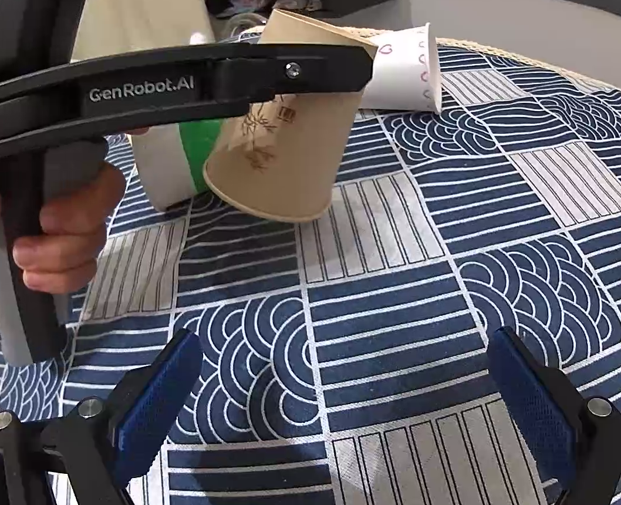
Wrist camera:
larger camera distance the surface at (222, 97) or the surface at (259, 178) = surface at (259, 178)
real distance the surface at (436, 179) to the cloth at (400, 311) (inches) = 3.6
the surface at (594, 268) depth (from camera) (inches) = 5.6
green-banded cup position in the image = (177, 158)
